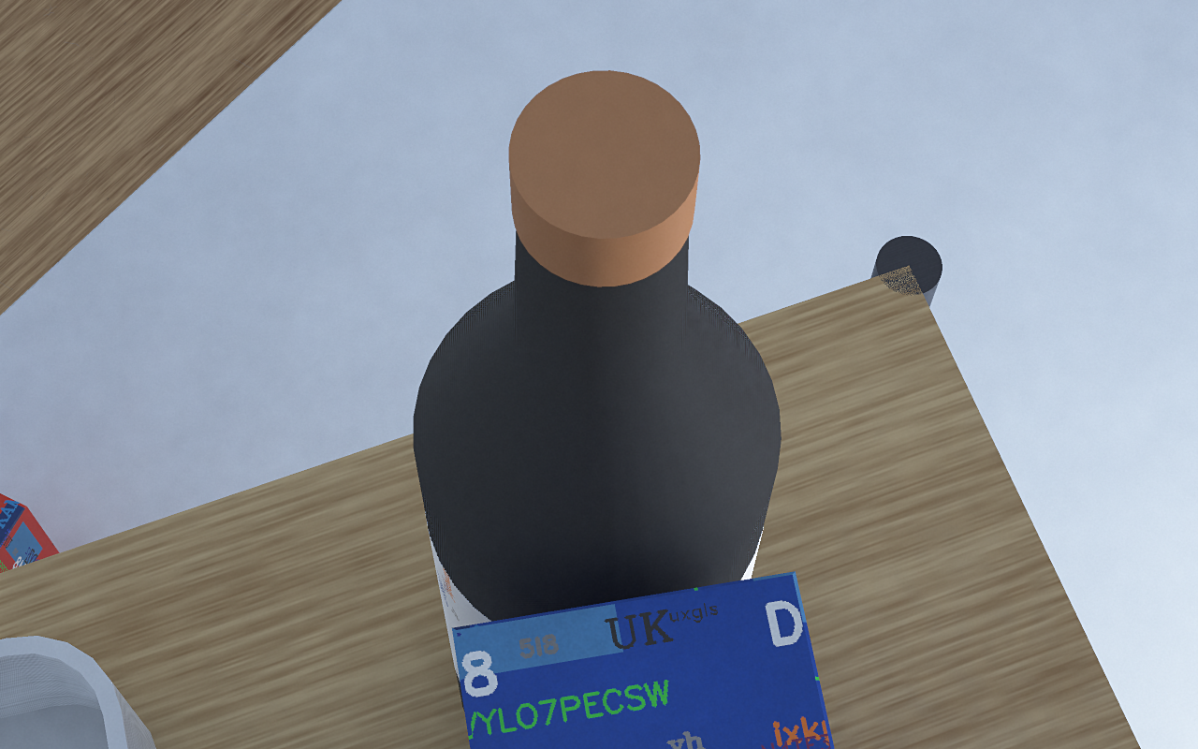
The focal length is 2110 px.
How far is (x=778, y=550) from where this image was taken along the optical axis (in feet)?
2.039

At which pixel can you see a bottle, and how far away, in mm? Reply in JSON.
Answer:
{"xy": [594, 381], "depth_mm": 374}

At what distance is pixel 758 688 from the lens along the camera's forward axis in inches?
15.44

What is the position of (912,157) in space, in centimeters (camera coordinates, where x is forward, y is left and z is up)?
(118.0, -17.5, 12.1)

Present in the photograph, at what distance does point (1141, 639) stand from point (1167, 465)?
3.83 inches

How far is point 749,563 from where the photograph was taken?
46.1 cm

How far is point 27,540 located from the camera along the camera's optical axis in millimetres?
977

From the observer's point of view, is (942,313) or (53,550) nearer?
(53,550)

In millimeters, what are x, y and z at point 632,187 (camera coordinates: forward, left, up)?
(328, -5, 29)

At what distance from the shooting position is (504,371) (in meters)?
0.392

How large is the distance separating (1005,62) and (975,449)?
2.023 feet

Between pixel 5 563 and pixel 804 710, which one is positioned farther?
pixel 5 563

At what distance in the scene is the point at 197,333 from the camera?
1.133m

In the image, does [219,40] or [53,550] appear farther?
[219,40]

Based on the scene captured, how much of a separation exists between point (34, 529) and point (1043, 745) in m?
0.543

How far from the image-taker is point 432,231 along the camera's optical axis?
1.159 metres

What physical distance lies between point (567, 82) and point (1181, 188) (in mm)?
903

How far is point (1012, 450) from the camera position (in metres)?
1.111
